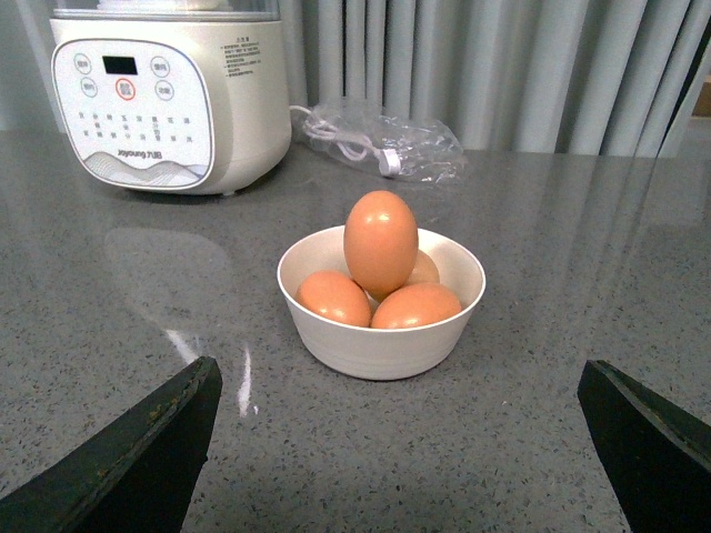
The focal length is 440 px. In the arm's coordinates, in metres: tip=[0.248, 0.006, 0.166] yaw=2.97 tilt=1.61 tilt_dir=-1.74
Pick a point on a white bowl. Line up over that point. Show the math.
White bowl: at (361, 352)
Where the gripper would land: below the image
Error right in the image ~ -0.008 m
Error up in the image ~ 0.097 m
Image right, in the arm's axes = (cos(yaw), sin(yaw)) = (cos(2.97), sin(2.97)) = (-0.985, 0.171)
Image up, in the arm's axes = (-sin(yaw), cos(yaw)) = (-0.171, -0.985)
Move = error right * image right + error up * image up = -0.008 * (-0.985, 0.171) + 0.097 * (-0.171, -0.985) = (-0.009, -0.097) m
New position = tip + move = (0.248, 0.006) + (-0.009, -0.097) = (0.239, -0.091) m
Length of the move = sqrt((-0.009)**2 + (-0.097)**2) = 0.097 m
Lined up to begin with (within 0.02 m)? 0.097 >= 0.02, so no
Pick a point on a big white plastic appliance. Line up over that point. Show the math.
Big white plastic appliance: at (171, 86)
Where the gripper would land: below the image
Error right in the image ~ -0.167 m
Error up in the image ~ 0.324 m
Image right, in the arm's axes = (cos(yaw), sin(yaw)) = (cos(2.97), sin(2.97)) = (-0.985, 0.171)
Image up, in the arm's axes = (-sin(yaw), cos(yaw)) = (-0.171, -0.985)
Move = error right * image right + error up * image up = -0.167 * (-0.985, 0.171) + 0.324 * (-0.171, -0.985) = (0.109, -0.348) m
New position = tip + move = (0.248, 0.006) + (0.109, -0.348) = (0.357, -0.342) m
Length of the move = sqrt(0.109**2 + (-0.348)**2) = 0.365 m
Lined up to begin with (within 0.02 m)? 0.365 >= 0.02, so no
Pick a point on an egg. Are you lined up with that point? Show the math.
Egg: at (327, 293)
Where the gripper would land: below the image
Error right in the image ~ -0.027 m
Error up in the image ~ 0.131 m
Image right, in the arm's axes = (cos(yaw), sin(yaw)) = (cos(2.97), sin(2.97)) = (-0.985, 0.171)
Image up, in the arm's axes = (-sin(yaw), cos(yaw)) = (-0.171, -0.985)
Move = error right * image right + error up * image up = -0.027 * (-0.985, 0.171) + 0.131 * (-0.171, -0.985) = (0.004, -0.134) m
New position = tip + move = (0.248, 0.006) + (0.004, -0.134) = (0.252, -0.128) m
Length of the move = sqrt(0.004**2 + (-0.134)**2) = 0.134 m
Lined up (within 0.02 m)? 0.134 >= 0.02, so no
